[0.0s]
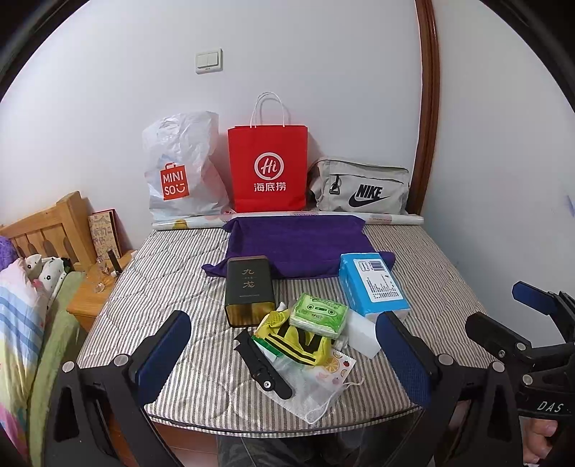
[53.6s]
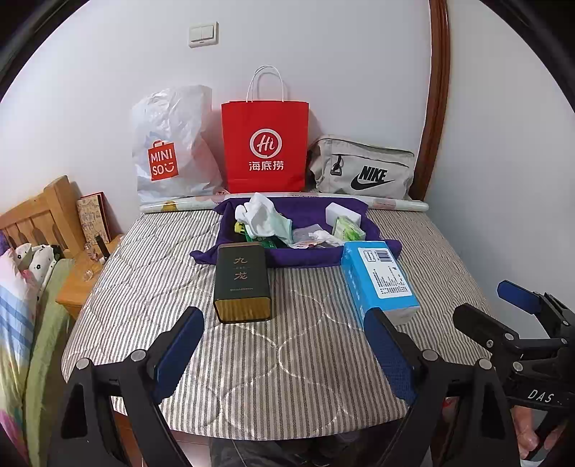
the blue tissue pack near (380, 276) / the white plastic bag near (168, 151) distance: 0.548 meters
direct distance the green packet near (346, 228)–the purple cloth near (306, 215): 0.140 meters
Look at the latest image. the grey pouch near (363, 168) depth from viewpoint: 0.580 meters
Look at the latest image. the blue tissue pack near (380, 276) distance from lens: 0.328 meters
